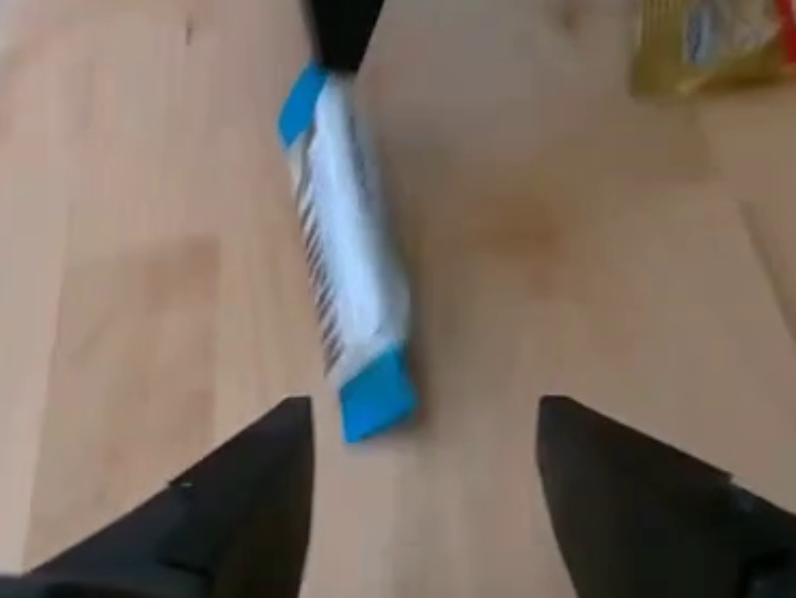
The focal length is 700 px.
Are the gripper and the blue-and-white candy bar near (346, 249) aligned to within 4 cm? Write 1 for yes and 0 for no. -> 1
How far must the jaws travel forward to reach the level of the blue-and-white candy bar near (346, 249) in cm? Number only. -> 5.9
